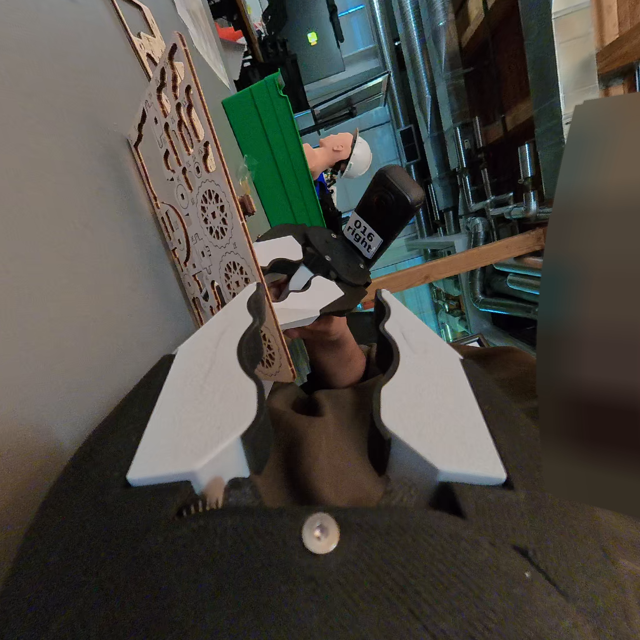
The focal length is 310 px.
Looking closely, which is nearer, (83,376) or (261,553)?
(261,553)

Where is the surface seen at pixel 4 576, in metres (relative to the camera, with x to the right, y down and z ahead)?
(-0.082, 0.066, 0.083)

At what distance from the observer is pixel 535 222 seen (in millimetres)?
3475

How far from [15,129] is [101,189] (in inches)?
1.58

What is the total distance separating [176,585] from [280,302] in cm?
17.3

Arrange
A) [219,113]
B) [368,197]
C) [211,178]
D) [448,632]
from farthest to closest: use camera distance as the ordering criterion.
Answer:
[219,113] > [368,197] > [211,178] > [448,632]

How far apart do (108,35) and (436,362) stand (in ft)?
0.976

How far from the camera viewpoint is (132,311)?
0.159m

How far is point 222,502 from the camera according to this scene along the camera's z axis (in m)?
0.067

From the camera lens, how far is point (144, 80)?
0.252 metres

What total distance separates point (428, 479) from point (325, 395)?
1.061ft

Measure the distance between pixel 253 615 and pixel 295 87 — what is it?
142.68 inches

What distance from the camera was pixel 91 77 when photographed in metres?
0.182

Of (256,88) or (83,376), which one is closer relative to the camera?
(83,376)

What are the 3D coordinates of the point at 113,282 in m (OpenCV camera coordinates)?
(-0.099, -0.018, 0.152)

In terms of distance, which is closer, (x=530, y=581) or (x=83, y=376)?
(x=530, y=581)

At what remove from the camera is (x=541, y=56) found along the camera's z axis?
2190 millimetres

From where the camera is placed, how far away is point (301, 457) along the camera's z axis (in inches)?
11.06

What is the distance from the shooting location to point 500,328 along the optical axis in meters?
4.287

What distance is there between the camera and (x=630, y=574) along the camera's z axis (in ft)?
0.655

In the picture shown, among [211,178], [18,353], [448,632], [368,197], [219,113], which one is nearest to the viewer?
[448,632]

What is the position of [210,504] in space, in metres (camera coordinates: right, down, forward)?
(-0.023, 0.039, 0.066)

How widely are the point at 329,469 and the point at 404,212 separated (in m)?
0.228
